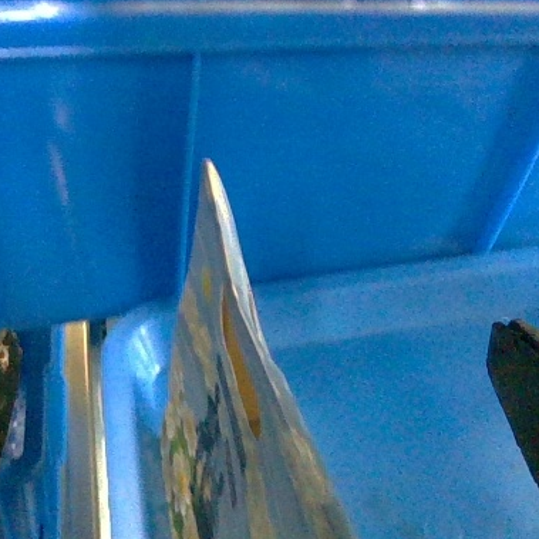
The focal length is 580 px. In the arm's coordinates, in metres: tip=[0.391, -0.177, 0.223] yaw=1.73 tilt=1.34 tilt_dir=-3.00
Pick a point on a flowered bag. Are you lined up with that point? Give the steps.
Flowered bag: pixel (246, 481)
Going straight down, the gripper lands at: (240, 471)
Offset right in the picture ≈ 0.002 m
Offset up in the picture ≈ 0.001 m
Picture right, in the arm's axes = (cos(yaw), sin(yaw)) = (cos(1.73), sin(1.73)) = (-0.159, 0.987)
Picture up, in the arm's axes = (-sin(yaw), cos(yaw)) = (-0.987, -0.159)
Move = offset right · picture right + offset up · picture up = 0.002 · (-0.159, 0.987) + 0.001 · (-0.987, -0.159) = (-0.001, 0.002) m
New position = tip + move = (0.391, -0.177) + (-0.001, 0.002) = (0.390, -0.175) m
Length of the move = √((-0.001)² + 0.002²) = 0.002 m
Lined up (within 0.02 m)? 0.002 < 0.02, so yes
